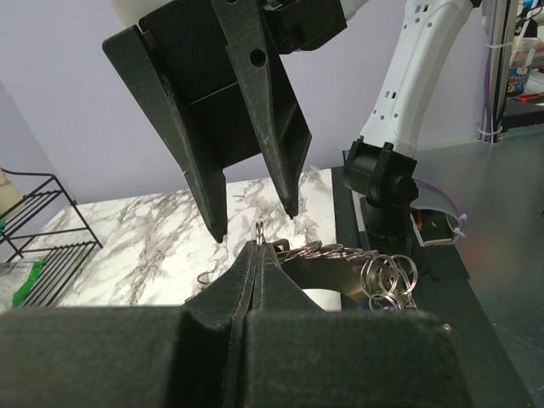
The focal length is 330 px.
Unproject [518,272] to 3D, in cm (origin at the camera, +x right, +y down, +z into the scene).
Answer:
(30.1, 7.9, 40.5)

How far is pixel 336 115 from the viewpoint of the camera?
0.72 m

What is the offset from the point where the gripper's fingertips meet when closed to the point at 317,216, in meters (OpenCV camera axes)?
(0.084, -0.004, 0.449)

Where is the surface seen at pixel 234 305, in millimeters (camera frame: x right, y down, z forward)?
(-10, 23, 79)

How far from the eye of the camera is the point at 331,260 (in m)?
0.16

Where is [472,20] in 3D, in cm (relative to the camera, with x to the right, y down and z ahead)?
(35.7, -33.7, 59.4)

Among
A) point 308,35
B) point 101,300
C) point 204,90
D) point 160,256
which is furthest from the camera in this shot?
point 160,256

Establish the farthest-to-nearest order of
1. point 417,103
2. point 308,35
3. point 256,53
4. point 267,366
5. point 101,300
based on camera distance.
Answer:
point 101,300
point 417,103
point 308,35
point 256,53
point 267,366

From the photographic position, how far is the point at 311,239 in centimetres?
54.9

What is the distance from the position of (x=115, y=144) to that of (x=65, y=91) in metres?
0.15

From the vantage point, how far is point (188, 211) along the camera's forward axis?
71.5 cm

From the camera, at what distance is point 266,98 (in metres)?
0.17

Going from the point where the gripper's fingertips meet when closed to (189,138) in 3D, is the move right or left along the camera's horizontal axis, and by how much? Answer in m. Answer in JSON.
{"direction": "left", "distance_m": 0.039}

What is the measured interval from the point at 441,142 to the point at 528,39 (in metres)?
0.38

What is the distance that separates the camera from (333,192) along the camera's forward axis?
654 mm

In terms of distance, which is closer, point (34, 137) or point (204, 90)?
point (204, 90)

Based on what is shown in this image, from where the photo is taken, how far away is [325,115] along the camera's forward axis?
72.7 centimetres

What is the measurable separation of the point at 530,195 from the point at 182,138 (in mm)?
568

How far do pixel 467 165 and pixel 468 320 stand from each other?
362mm

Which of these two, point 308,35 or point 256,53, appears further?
point 308,35

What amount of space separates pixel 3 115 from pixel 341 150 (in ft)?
2.53

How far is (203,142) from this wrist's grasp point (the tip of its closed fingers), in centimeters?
8.9

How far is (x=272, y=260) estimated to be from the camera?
0.389ft

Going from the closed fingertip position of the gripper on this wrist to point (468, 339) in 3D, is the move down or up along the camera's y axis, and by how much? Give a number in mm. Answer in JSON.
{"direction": "down", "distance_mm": 121}

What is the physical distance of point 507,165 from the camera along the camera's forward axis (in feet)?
1.96

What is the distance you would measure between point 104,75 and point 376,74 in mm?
578

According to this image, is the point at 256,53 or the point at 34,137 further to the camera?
the point at 34,137
